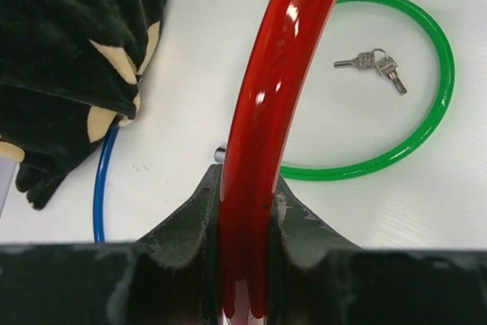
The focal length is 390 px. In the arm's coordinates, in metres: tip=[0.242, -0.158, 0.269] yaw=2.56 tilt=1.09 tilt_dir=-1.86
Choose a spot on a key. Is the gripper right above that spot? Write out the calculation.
Key: pixel (386, 66)
Going straight down, the gripper lands at: (369, 170)
Offset right in the picture ≈ 0.019 m
Offset up in the picture ≈ 0.100 m
Picture right, in the arm's axes = (cos(yaw), sin(yaw)) = (cos(2.56), sin(2.56)) = (-0.836, 0.549)
Picture up, in the arm's axes = (-sin(yaw), cos(yaw)) = (-0.549, -0.836)
Move = offset right × picture right + offset up × picture up = 0.019 × (-0.836, 0.549) + 0.100 × (-0.549, -0.836) = (-0.071, -0.073) m
Goal = tip + move = (0.242, -0.158) + (-0.071, -0.073) = (0.171, -0.231) m
Distance to move = √((-0.071)² + (-0.073)²) = 0.102 m
Lined up (within 0.02 m)? 0.102 ≥ 0.02, so no
